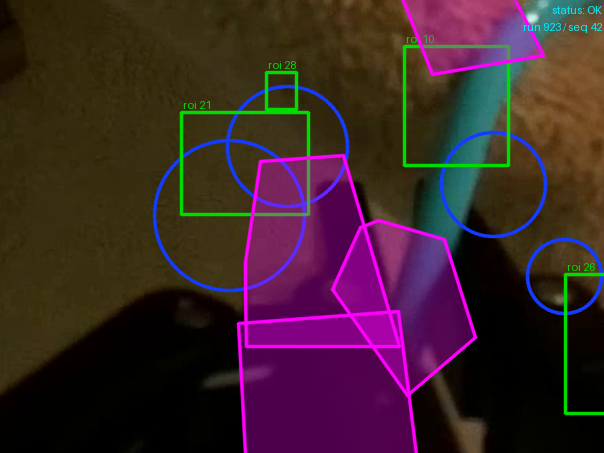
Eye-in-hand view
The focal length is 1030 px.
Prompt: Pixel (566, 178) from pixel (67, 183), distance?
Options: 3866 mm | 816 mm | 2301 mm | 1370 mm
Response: 816 mm

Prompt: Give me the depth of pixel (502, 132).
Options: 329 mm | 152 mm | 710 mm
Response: 152 mm

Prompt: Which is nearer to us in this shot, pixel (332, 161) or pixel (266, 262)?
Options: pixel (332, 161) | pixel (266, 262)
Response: pixel (332, 161)

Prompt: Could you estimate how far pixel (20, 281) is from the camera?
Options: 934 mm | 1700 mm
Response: 934 mm

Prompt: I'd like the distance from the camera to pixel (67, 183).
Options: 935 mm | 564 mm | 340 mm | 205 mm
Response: 935 mm

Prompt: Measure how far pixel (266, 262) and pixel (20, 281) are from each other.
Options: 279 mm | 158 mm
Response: 279 mm

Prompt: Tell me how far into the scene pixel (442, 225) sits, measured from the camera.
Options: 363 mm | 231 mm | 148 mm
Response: 148 mm

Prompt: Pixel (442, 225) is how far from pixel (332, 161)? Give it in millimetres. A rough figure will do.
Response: 22 mm

